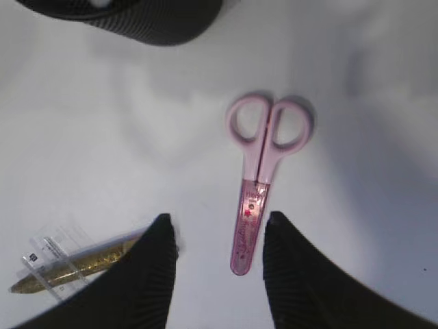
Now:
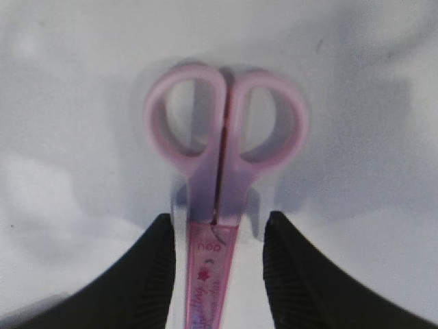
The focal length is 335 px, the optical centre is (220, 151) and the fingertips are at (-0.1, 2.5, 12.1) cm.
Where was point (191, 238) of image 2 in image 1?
[243, 189]
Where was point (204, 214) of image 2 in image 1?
[251, 175]
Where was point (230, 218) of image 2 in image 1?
[266, 179]
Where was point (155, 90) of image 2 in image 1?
[232, 107]
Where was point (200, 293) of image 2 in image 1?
[245, 225]
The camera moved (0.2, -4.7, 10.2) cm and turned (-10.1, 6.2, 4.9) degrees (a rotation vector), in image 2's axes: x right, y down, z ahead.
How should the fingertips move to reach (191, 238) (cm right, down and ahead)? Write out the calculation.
Match in image 1: (243, 189)
Lens distortion: small
Corrected for the turn = (243, 189) rotated by (10.1, -6.2, -4.9) degrees = (207, 129)
Disparity in y = 129 - 238 = -109 px
Pixels from centre = 129 - 151 = -22 px
Depth = (focal length * move down - pixels from centre * move ahead) / disparity = (335 * (-4.7) - (-22) * 10.2) / (-109) = (-1574.5 - (-224.4)) / (-109) = -1350.1 / (-109) = 12.4 cm
Right of the camera = (x - centre x) * depth / focal length = (191 - 220) * 12.4 / 335 = -1.1 cm
Down from the camera = (y - centre y) * depth / focal length = (238 - 151) * 12.4 / 335 = 3.2 cm
From the fingertips = (right, down, depth) - fingertips = (-1.1, 3.2, 12.4) - (-0.1, 2.5, 12.1) = (-1.0, 0.7, 0.3) cm
Between the fingers? yes
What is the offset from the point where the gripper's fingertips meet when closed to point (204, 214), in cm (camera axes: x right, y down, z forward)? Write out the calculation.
Match in image 1: (251, 175)
Lens distortion: small
Corrected for the turn = (251, 175) rotated by (10.1, -6.2, -4.9) degrees = (214, 115)
Disparity in y = 115 - 214 = -99 px
Pixels from centre = 115 - 151 = -36 px
Depth = (focal length * move down - pixels from centre * move ahead) / disparity = (335 * (-4.7) - (-36) * 10.2) / (-99) = (-1574.5 - (-367.2)) / (-99) = -1207.3 / (-99) = 12.2 cm
Right of the camera = (x - centre x) * depth / focal length = (204 - 220) * 12.2 / 335 = -0.6 cm
Down from the camera = (y - centre y) * depth / focal length = (214 - 151) * 12.2 / 335 = 2.3 cm
From the fingertips = (right, down, depth) - fingertips = (-0.6, 2.3, 12.2) - (-0.1, 2.5, 12.1) = (-0.5, -0.2, 0.1) cm
Between the fingers? yes
